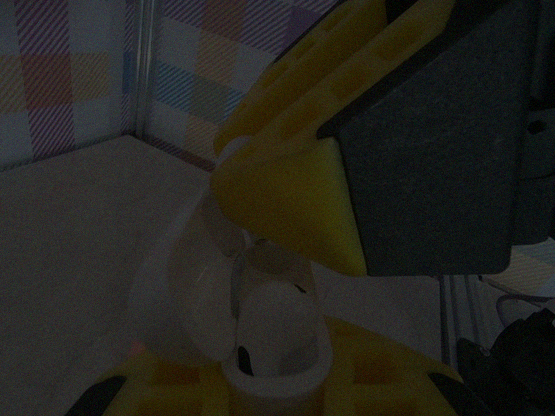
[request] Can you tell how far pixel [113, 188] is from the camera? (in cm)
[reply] 57.5
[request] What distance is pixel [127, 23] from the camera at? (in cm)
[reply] 67.8
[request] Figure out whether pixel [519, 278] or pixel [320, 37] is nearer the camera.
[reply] pixel [320, 37]
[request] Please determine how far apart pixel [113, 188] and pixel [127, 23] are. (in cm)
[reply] 35.4
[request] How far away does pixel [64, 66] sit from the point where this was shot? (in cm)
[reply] 58.8
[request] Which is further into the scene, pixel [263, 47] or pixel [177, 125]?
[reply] pixel [177, 125]
